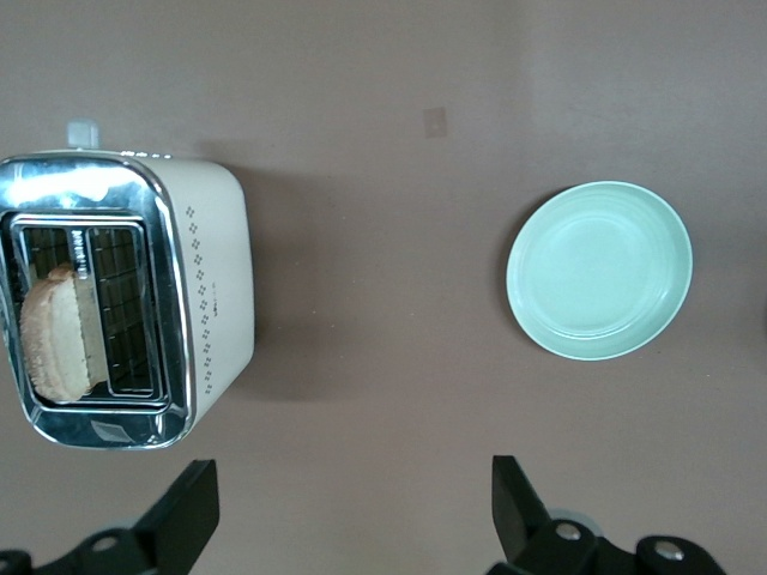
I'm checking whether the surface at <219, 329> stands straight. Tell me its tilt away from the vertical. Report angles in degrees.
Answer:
1°
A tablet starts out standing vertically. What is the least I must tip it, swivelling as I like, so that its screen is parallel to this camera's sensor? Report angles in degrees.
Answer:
76°
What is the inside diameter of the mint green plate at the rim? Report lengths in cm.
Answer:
18.7 centimetres
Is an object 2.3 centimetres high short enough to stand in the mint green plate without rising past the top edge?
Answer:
no
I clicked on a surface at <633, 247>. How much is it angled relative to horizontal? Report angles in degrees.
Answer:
3°
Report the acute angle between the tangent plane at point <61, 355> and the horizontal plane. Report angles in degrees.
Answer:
87°
